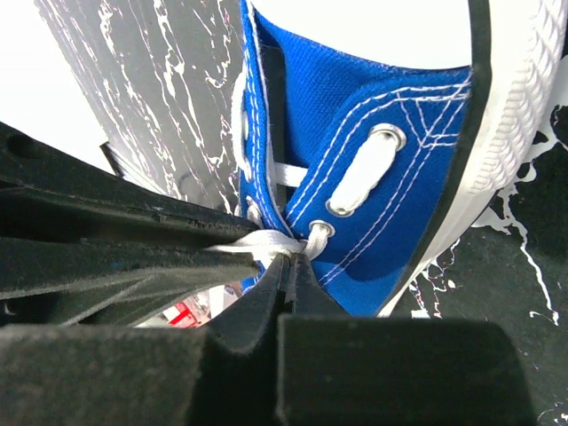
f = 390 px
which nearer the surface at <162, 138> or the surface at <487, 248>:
surface at <487, 248>
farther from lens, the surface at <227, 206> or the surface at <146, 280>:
surface at <227, 206>
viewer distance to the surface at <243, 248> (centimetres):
14.1
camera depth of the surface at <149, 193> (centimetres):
13.4
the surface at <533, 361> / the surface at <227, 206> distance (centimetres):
26.2
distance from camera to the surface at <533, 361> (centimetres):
15.3
